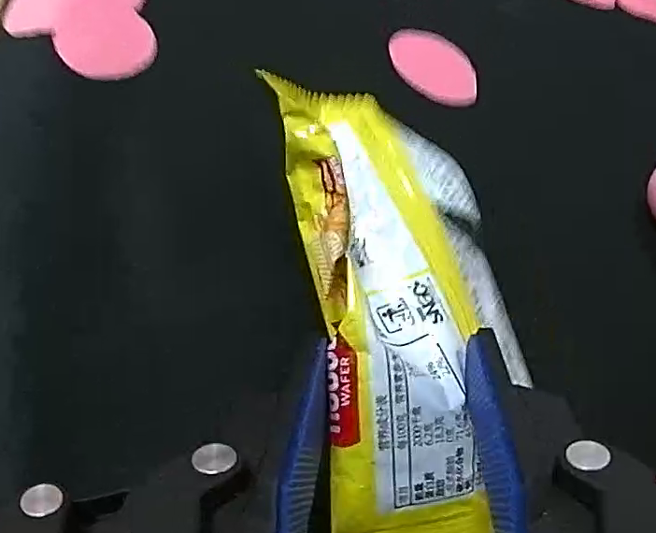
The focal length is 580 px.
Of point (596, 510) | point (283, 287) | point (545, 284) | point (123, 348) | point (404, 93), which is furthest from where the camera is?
point (404, 93)

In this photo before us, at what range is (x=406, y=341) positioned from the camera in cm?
12.6

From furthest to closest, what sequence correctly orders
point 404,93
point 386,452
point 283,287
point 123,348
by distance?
point 404,93 > point 283,287 > point 123,348 > point 386,452

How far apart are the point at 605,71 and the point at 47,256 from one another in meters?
0.272

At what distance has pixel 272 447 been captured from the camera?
87 millimetres

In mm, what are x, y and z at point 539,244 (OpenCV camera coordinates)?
(74, -7, 192)

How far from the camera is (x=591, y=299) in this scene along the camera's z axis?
0.606ft

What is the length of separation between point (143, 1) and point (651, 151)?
24.0 cm

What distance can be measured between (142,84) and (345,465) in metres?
0.144

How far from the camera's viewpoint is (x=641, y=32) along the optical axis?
0.303 metres

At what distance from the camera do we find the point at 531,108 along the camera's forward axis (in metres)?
0.232

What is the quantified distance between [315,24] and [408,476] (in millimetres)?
183

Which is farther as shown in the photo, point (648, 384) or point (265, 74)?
point (265, 74)

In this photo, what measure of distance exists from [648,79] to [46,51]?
0.301m

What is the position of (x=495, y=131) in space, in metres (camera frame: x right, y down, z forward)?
(0.066, -0.054, 0.217)

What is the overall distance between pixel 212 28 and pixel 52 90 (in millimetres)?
69

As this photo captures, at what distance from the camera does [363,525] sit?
119 mm

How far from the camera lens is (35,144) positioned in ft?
0.542

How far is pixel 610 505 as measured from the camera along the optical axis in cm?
6.6

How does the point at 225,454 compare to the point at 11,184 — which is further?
the point at 11,184

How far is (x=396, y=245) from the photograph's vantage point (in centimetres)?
13.6

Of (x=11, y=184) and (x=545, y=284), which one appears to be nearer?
(x=11, y=184)

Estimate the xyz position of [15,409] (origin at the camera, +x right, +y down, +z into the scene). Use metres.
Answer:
(-0.079, 0.037, 0.127)
